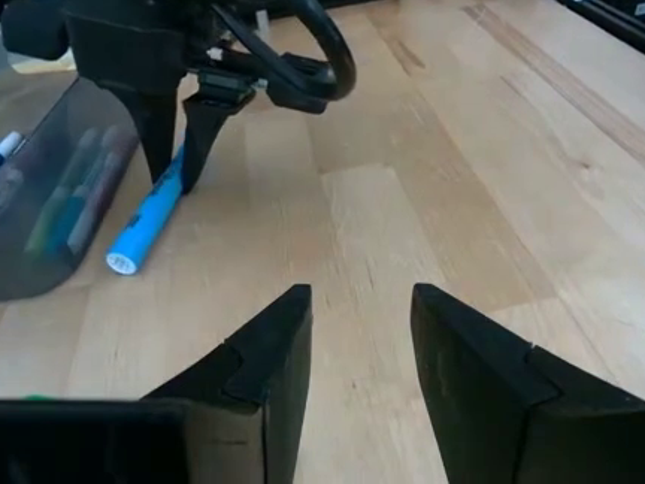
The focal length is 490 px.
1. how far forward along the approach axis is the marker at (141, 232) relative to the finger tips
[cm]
15.9
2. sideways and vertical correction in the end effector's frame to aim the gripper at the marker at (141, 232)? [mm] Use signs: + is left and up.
(114, -45)
